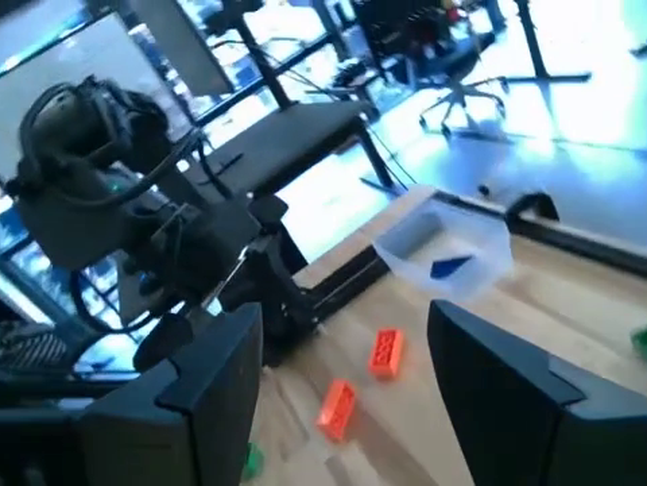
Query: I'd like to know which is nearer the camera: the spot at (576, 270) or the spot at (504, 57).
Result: the spot at (576, 270)
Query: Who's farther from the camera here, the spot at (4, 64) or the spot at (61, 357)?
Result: the spot at (4, 64)
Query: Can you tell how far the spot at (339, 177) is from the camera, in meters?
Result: 3.42 m
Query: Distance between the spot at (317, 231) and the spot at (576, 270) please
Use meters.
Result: 2.33 m
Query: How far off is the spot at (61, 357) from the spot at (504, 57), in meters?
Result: 3.68 m
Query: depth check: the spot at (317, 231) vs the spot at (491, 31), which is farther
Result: the spot at (491, 31)
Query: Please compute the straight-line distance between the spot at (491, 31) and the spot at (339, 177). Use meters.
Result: 1.65 m
